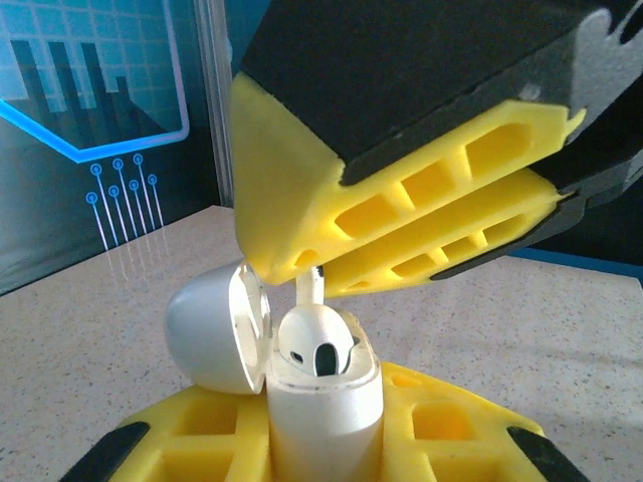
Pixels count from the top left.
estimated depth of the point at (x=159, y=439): 2.3 inches
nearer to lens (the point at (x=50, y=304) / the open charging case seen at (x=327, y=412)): The open charging case seen at (x=327, y=412)
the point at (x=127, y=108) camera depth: 23.9 inches
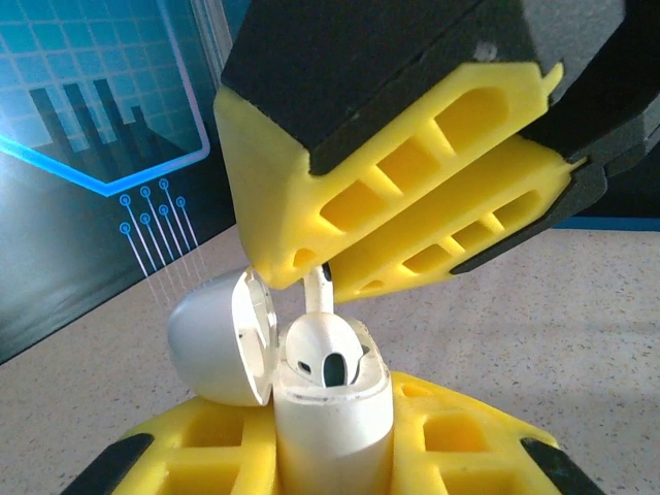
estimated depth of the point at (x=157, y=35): 25.2 inches
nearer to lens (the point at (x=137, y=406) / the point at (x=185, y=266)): The point at (x=137, y=406)
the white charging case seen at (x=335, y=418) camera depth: 2.3 inches
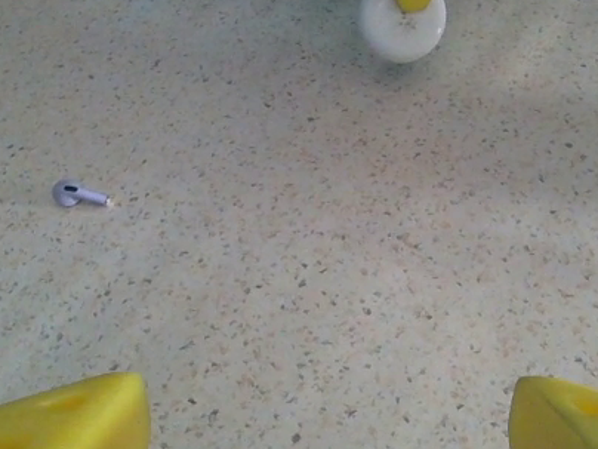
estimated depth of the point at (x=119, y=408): 3.2 inches
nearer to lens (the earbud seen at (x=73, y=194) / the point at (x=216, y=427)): The point at (x=216, y=427)
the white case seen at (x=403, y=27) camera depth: 12.5 inches
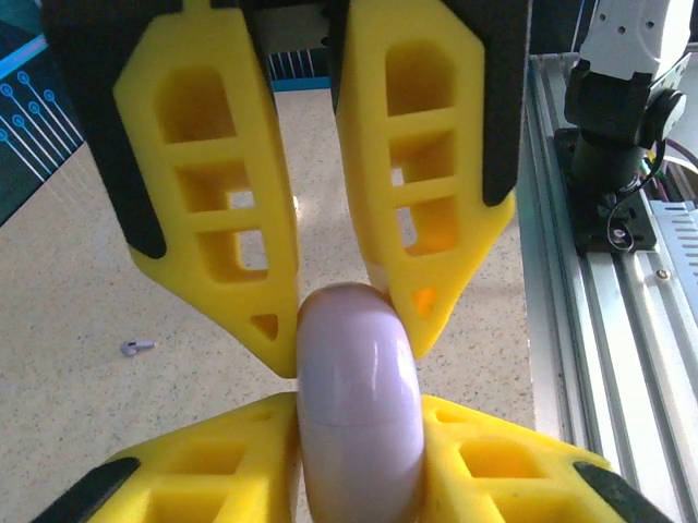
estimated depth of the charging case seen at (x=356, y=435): 2.4 inches
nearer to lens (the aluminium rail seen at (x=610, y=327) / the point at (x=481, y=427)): The point at (x=481, y=427)
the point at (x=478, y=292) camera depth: 15.8 inches
